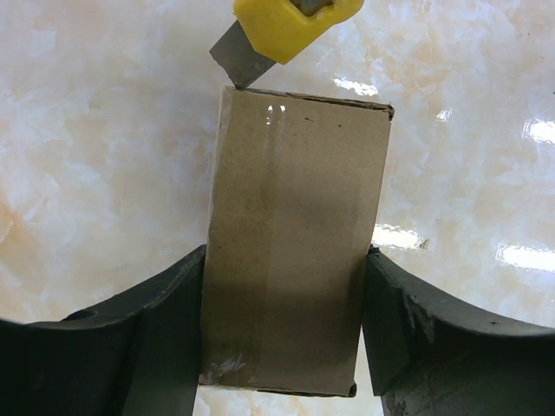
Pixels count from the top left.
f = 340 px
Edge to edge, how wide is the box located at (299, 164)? Looks like 5.6cm.
